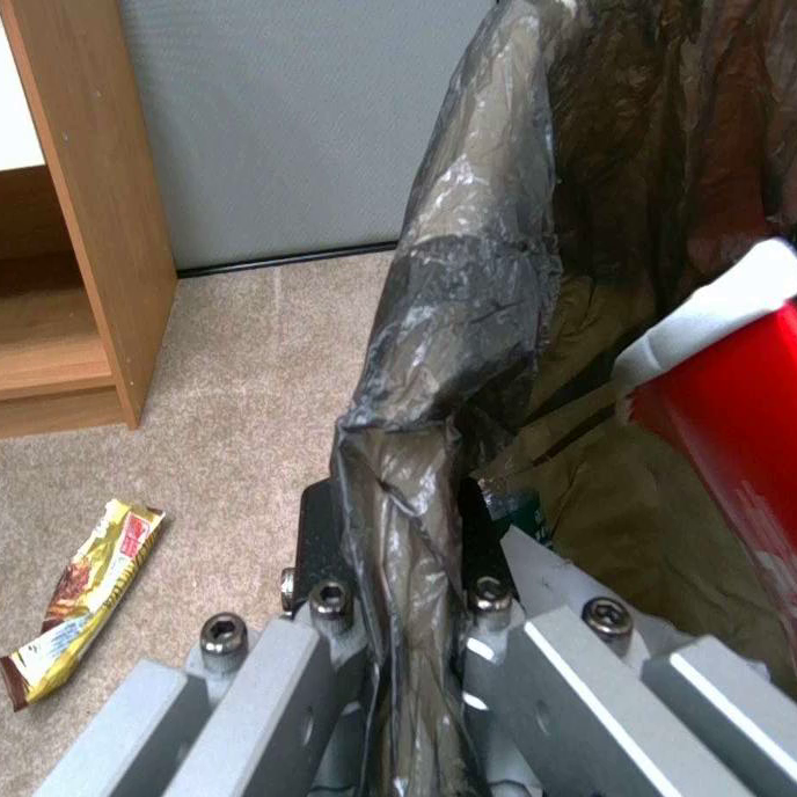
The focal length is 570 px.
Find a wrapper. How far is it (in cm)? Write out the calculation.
Position in the image: (104, 565)
Edges: (55, 588), (105, 623)
Size in pixels = √((105 - 55)² + (623 - 588)²) = 61 px
Actual size ≈ 5.6 cm
Depth = focal length · actual size / size in pixels = 570 · 5.6 / 61 = 52.3 cm
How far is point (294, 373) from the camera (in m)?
0.689
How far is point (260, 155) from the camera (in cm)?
76.3
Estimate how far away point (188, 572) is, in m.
0.538
